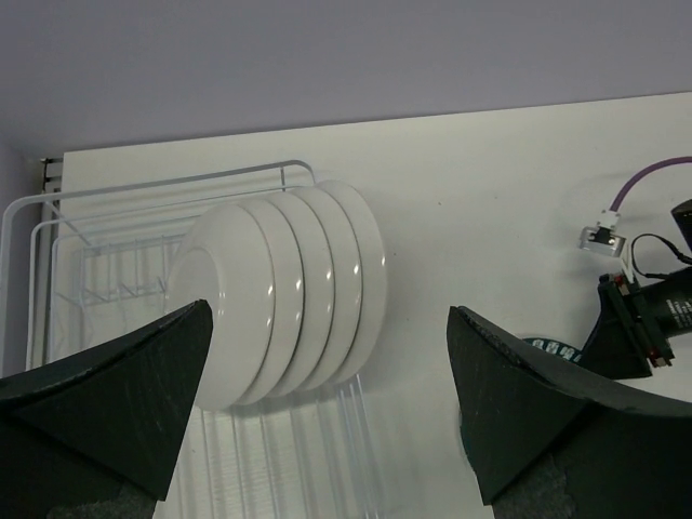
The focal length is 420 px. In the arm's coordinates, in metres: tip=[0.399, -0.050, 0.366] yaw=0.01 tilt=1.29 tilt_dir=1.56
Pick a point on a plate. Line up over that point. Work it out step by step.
Plate: pixel (222, 264)
Going straight down, the gripper lands at: (320, 402)
Offset right in the image ≈ -0.091 m
Offset up in the image ≈ 0.102 m
Image right, in the arm's axes = (cos(yaw), sin(yaw)) = (cos(0.01), sin(0.01)) = (1.000, 0.010)
Image up, in the arm's axes = (-sin(yaw), cos(yaw)) = (-0.010, 1.000)
Move = offset right × image right + offset up × image up = -0.091 × (1.000, 0.010) + 0.102 × (-0.010, 1.000) = (-0.092, 0.101) m
Target = tip + move = (0.399, -0.050) + (-0.092, 0.101) = (0.307, 0.051) m
Distance to move = √((-0.092)² + 0.101²) = 0.137 m
Lined up before the move (within 0.02 m)? 0.137 ≥ 0.02, so no
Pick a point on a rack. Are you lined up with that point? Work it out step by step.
Rack: pixel (292, 454)
Going straight down, the gripper lands at: (320, 402)
Offset right in the image ≈ -0.029 m
Offset up in the image ≈ -0.055 m
Image right, in the arm's axes = (cos(yaw), sin(yaw)) = (cos(0.01), sin(0.01)) = (1.000, 0.010)
Image up, in the arm's axes = (-sin(yaw), cos(yaw)) = (-0.010, 1.000)
Move = offset right × image right + offset up × image up = -0.029 × (1.000, 0.010) + (-0.055) × (-0.010, 1.000) = (-0.028, -0.055) m
Target = tip + move = (0.399, -0.050) + (-0.028, -0.055) = (0.371, -0.105) m
Distance to move = √((-0.028)² + (-0.055)²) = 0.062 m
Lined up (within 0.02 m)? 0.062 ≥ 0.02, so no
